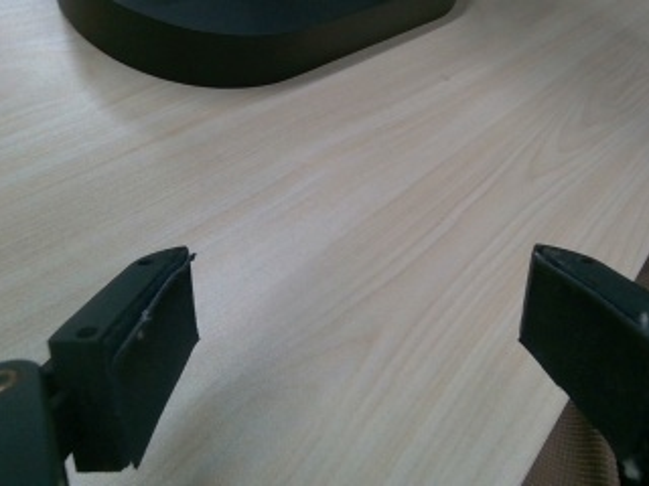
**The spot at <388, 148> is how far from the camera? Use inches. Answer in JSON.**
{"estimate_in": 8.8}

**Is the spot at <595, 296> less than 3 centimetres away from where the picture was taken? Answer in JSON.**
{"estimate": false}

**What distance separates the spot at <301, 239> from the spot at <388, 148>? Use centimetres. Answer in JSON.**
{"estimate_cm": 7.6}

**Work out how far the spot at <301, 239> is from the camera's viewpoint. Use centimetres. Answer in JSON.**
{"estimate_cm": 18.0}

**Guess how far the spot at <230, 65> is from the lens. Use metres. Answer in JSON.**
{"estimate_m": 0.204}

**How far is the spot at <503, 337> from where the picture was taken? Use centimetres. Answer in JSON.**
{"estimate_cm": 18.1}

